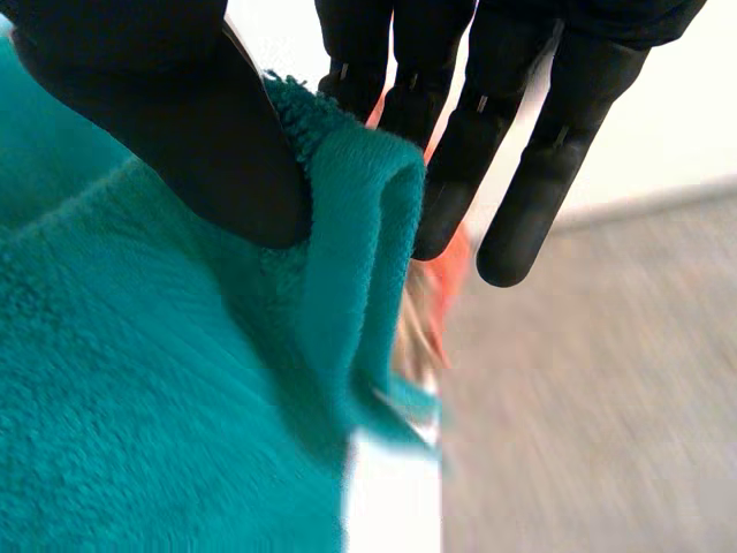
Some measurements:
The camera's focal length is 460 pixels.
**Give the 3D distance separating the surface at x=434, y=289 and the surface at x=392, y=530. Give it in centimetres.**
Somewhere around 23.5 cm.

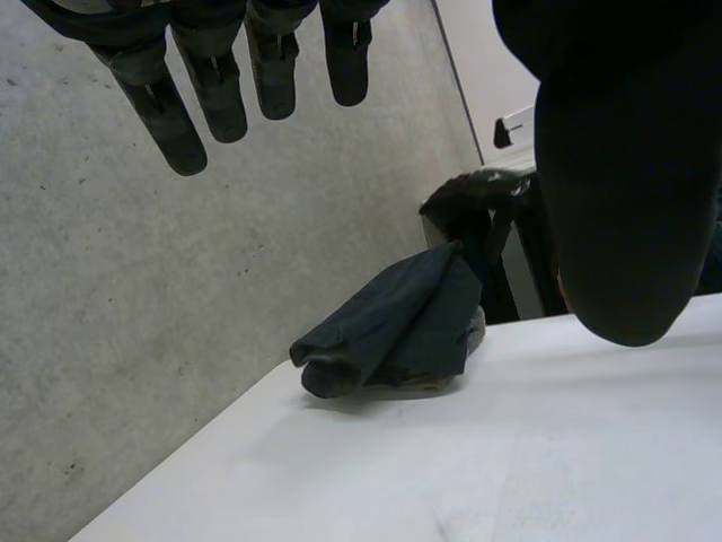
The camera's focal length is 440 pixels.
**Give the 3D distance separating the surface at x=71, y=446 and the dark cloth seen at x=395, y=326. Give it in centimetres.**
Somewhere around 46.7 cm.

